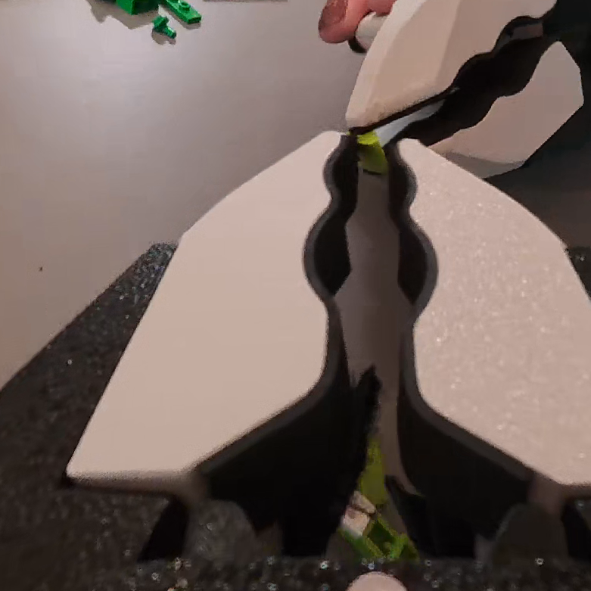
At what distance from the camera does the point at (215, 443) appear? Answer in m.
~0.071 m
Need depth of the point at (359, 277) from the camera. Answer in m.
~0.211 m
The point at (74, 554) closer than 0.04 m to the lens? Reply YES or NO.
NO
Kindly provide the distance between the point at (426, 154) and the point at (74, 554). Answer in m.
~0.083 m
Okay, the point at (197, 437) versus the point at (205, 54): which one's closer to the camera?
the point at (197, 437)
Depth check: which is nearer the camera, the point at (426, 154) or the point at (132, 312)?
the point at (132, 312)
